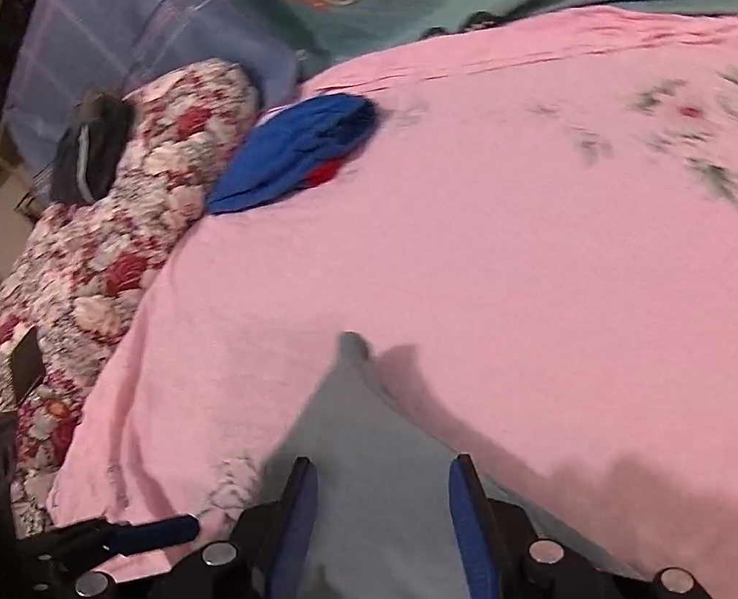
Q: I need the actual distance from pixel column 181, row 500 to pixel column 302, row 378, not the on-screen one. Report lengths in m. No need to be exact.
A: 0.15
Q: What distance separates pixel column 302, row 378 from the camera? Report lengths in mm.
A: 333
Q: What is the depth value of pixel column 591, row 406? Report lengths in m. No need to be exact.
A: 0.20
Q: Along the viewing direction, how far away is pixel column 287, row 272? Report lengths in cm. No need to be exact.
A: 44
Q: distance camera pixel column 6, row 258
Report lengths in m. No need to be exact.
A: 1.97
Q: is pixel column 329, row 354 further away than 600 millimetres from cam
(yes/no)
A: No.
